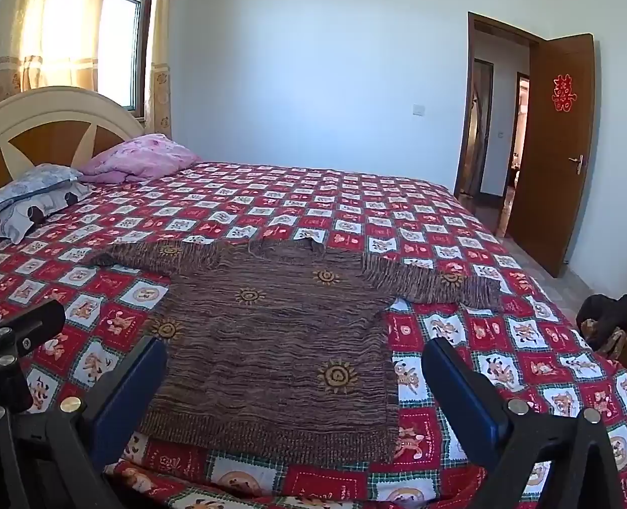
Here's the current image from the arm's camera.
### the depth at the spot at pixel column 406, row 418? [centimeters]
Looks like 34.2 cm.

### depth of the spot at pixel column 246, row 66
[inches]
The spot at pixel column 246, row 66 sits about 86.0 in away.

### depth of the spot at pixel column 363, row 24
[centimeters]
Maybe 198.2 cm.

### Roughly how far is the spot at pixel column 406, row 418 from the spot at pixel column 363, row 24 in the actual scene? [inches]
They're about 105.0 in apart.

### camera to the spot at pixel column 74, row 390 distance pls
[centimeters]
I'd estimate 30.5 cm.

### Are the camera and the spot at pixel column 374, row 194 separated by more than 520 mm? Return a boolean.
True

